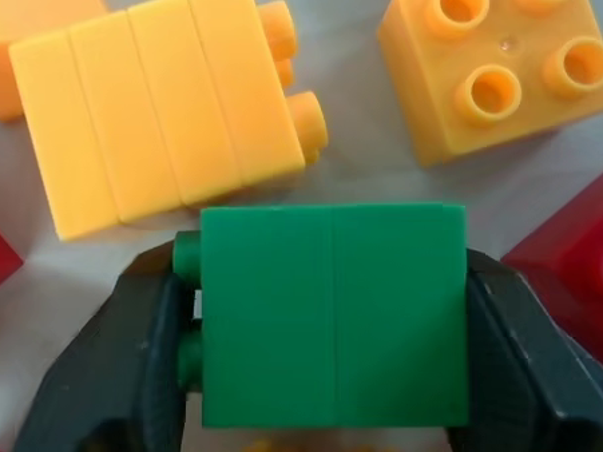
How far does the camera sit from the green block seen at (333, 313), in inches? 3.0
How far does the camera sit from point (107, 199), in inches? 3.0
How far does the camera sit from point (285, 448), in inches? 3.6
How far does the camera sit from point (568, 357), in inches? 2.6
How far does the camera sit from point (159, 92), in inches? 3.1
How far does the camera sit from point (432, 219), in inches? 3.2
